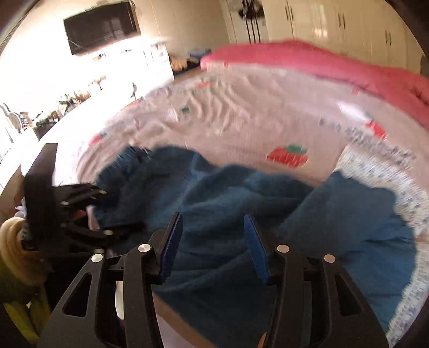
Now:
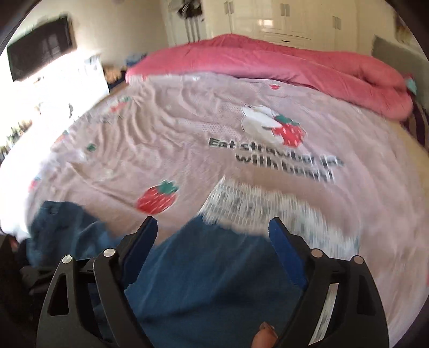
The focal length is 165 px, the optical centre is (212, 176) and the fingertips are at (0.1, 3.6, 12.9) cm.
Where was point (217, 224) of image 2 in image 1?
[355, 179]
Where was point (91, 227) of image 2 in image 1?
[225, 170]
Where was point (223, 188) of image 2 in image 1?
[350, 155]
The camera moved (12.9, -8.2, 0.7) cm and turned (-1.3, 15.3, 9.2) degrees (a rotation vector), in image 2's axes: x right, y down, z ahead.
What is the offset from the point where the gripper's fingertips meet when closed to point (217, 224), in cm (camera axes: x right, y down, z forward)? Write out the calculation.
In image 1: (355, 179)
Lens distortion: too large to triangulate
Depth by eye ~ 19.2 cm
Right of the camera ~ 0.6 cm
Down from the camera ~ 5.8 cm
From the fingertips = (right, down, depth) - fingertips = (0.6, 5.8, 19.2) - (0.1, 3.6, 12.9) = (0.5, 2.2, 6.3) cm
Between the fingers? no
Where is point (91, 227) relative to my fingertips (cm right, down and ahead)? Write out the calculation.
In image 1: (225, 170)
Lens distortion: too large to triangulate
Depth by eye ~ 16.8 cm
Right of the camera ~ -16.2 cm
Down from the camera ~ 6.9 cm
From the fingertips = (right, down, depth) - fingertips = (-16.2, 6.9, 16.8) - (0.1, 3.6, 12.9) = (-16.3, 3.3, 3.9) cm
Between the fingers? no
